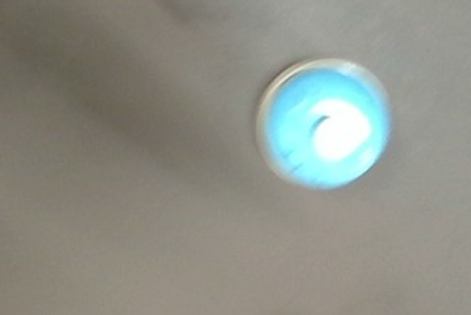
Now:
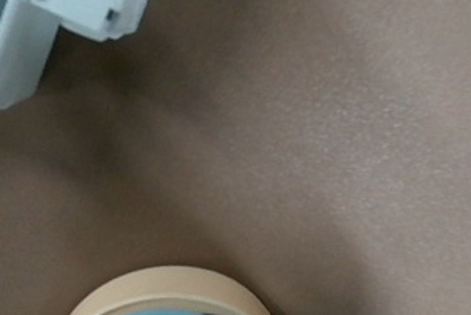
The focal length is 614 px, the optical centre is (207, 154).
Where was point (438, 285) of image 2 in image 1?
[428, 43]
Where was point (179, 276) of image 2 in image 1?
[308, 58]
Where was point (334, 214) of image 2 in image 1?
[373, 17]
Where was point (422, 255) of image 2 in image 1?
[417, 29]
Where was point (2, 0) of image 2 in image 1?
out of view
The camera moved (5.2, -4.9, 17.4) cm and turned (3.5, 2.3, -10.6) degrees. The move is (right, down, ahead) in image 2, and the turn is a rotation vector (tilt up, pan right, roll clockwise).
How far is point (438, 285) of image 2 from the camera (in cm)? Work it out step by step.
Match in image 1: (428, 43)
Lens distortion: small
Corrected for the turn = (428, 43) rotated by (-3.5, -2.3, 10.6) degrees = (412, 122)
Disparity in y = 122 − 285 = -163 px
Pixels from centre = 122 − 154 = -32 px
Depth = (focal length × move down − pixels from centre × move ahead) ÷ disparity = (614 × (-4.9) − (-32) × 17.4) ÷ (-163) = (-3008.6 − (-556.8)) ÷ (-163) = -2451.8 ÷ (-163) = 15.0 cm
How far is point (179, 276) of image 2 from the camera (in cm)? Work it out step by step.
Match in image 1: (308, 58)
Lens distortion: small
Corrected for the turn = (308, 58) rotated by (-3.5, -2.3, 10.6) degrees = (295, 114)
Disparity in y = 114 − 276 = -162 px
Pixels from centre = 114 − 154 = -40 px
Depth = (focal length × move down − pixels from centre × move ahead) ÷ disparity = (614 × (-4.9) − (-40) × 17.4) ÷ (-162) = (-3008.6 − (-696)) ÷ (-162) = -2312.6 ÷ (-162) = 14.3 cm
